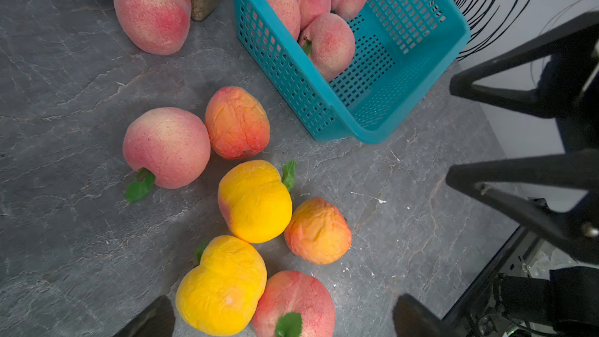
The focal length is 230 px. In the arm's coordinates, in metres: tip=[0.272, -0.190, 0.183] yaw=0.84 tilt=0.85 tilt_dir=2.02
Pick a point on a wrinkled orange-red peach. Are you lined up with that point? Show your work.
Wrinkled orange-red peach: at (318, 235)
Going straight down, the gripper lands at: (231, 278)
Gap right in the picture ≈ 0.089 m
Gap up in the picture ≈ 0.034 m
Picture right, in the arm's axes = (cos(yaw), sin(yaw)) = (cos(0.84), sin(0.84)) = (0.667, 0.745)
Picture up, in the arm's axes = (-sin(yaw), cos(yaw)) = (-0.745, 0.667)
Move = gap right · picture right + gap up · picture up = 0.089 · (0.667, 0.745) + 0.034 · (-0.745, 0.667) = (0.034, 0.089) m
New position = tip + move = (0.272, -0.190) + (0.034, 0.089) = (0.306, -0.101) m
Distance to move = √(0.034² + 0.089²) = 0.095 m
Lined up (within 0.02 m)? 0.095 ≥ 0.02, so no
